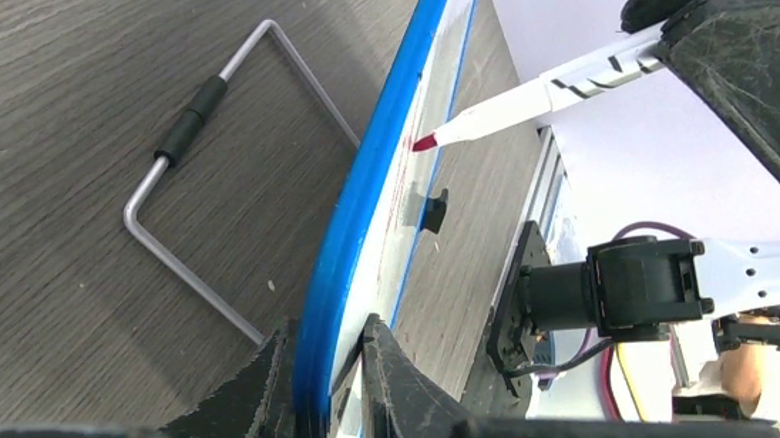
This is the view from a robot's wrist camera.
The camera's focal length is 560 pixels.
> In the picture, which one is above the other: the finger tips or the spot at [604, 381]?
The finger tips appear above the spot at [604, 381] in the picture.
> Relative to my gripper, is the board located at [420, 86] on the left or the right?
Easy: right.
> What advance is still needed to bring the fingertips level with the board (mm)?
23 mm or so.
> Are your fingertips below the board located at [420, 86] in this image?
Yes.
